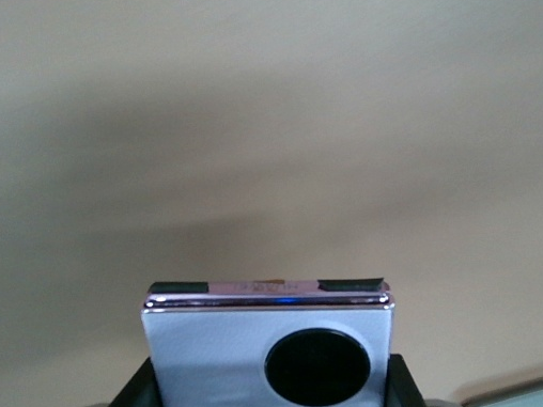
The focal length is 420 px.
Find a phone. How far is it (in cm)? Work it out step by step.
Pixel: (272, 366)
Endpoints: (155, 370), (386, 370)
Apparent size = 386 − 155 = 231 px
True size ≈ 7.3 cm
Distance from the camera = focal length × true size ÷ apparent size = 420 × 7.3 ÷ 231 = 13.3 cm
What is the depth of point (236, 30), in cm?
21.0
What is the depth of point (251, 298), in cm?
12.2
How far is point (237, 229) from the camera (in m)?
0.250
